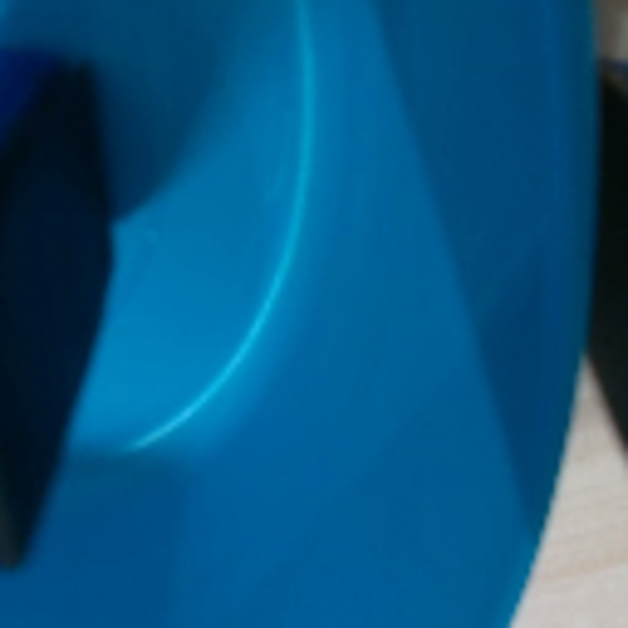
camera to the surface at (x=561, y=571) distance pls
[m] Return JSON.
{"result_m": 0.127}

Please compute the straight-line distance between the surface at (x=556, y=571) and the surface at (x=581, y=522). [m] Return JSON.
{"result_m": 0.011}

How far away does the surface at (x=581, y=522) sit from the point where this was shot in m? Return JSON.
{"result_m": 0.122}

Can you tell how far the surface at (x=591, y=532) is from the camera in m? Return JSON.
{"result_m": 0.123}

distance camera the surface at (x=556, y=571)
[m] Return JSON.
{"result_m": 0.127}

